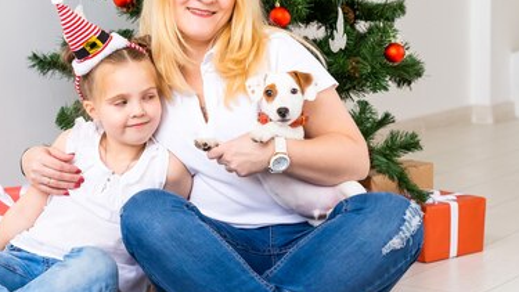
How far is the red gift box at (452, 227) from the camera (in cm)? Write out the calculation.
Edges: (443, 190), (443, 260)
True span: about 14.6 cm
Apparent span = 260 - 190 = 70 px
Focal length: about 1110 px
Depth = focal length * true span / apparent span = 1110 * 14.6 / 70 = 231.5 cm
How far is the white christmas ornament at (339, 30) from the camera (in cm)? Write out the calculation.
Edges: (341, 8), (331, 50)
True span: about 8.7 cm
Apparent span = sqrt((341 - 331)^2 + (50 - 8)^2) = 43 px
Depth = focal length * true span / apparent span = 1110 * 8.7 / 43 = 224.6 cm
